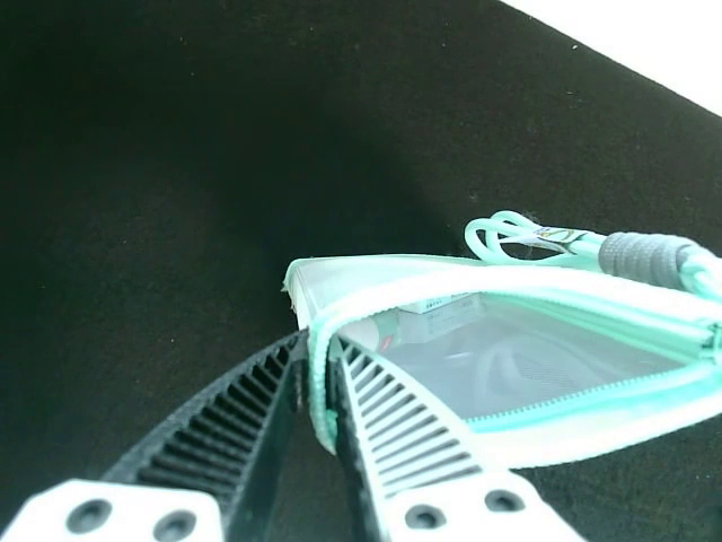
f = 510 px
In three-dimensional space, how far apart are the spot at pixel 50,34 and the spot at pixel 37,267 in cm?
I get 12.6 cm.
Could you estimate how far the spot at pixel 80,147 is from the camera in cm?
Approximately 27.3 cm.
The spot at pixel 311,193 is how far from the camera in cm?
Its depth is about 28.0 cm.
